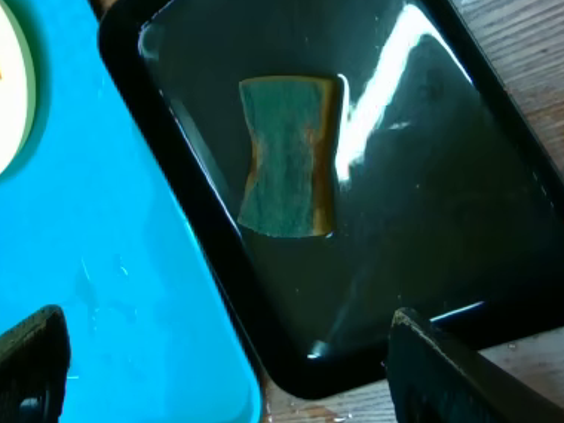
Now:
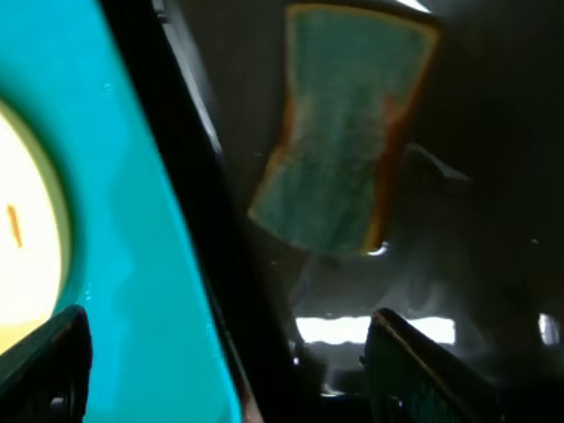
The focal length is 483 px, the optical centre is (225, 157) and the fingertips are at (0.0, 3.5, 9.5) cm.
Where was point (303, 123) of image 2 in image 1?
[262, 155]
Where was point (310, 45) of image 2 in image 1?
[254, 102]
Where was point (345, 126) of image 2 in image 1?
[284, 149]
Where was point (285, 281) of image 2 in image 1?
[271, 266]
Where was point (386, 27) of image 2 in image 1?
[296, 83]
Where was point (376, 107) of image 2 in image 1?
[302, 134]
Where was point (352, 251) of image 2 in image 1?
[307, 232]
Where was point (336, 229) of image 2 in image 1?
[293, 218]
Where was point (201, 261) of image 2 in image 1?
[211, 264]
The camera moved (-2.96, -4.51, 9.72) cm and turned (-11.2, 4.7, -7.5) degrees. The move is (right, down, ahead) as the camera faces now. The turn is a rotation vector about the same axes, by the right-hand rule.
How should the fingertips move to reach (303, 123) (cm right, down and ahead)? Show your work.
Match in image 1: (262, 155)
Lens distortion: small
Without the rotation = (262, 155) rotated by (11.2, -4.7, 7.5) degrees = (229, 62)
Parallax in x = 229 - 303 = -74 px
Pixels from centre = 229 - 225 = 4 px
Depth = (focal length · move right - pixels from centre · move ahead) / parallax = (483 · (-2.96) - 4 · 9.72) / (-74) = (-1429.68 - 38.88) / (-74) = -1468.56 / (-74) = 19.8 cm
Right of the camera = (x - centre x) · depth / focal length = (303 - 225) · 19.8 / 483 = 3.2 cm
Down from the camera = (y - centre y) · depth / focal length = (123 - 157) · 19.8 / 483 = -1.4 cm
From the fingertips = (right, down, depth) - fingertips = (3.2, -1.4, 19.8) - (0.0, 3.5, 9.5) = (3.2, -4.9, 10.3) cm
Would closing now pinch that exact spot? no
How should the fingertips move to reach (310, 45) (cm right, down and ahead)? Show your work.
Match in image 1: (254, 102)
Lens distortion: small
Without the rotation = (254, 102) rotated by (11.2, -4.7, 7.5) degrees = (228, 5)
Parallax in x = 228 - 310 = -82 px
Pixels from centre = 228 - 225 = 3 px
Depth = (focal length · move right - pixels from centre · move ahead) / parallax = (483 · (-2.96) - 3 · 9.72) / (-82) = (-1429.68 - 29.16) / (-82) = -1458.84 / (-82) = 17.8 cm
Right of the camera = (x - centre x) · depth / focal length = (310 - 225) · 17.8 / 483 = 3.1 cm
Down from the camera = (y - centre y) · depth / focal length = (45 - 157) · 17.8 / 483 = -4.1 cm
From the fingertips = (right, down, depth) - fingertips = (3.1, -4.1, 17.8) - (0.0, 3.5, 9.5) = (3.1, -7.6, 8.3) cm
Would closing now pinch that exact spot? no
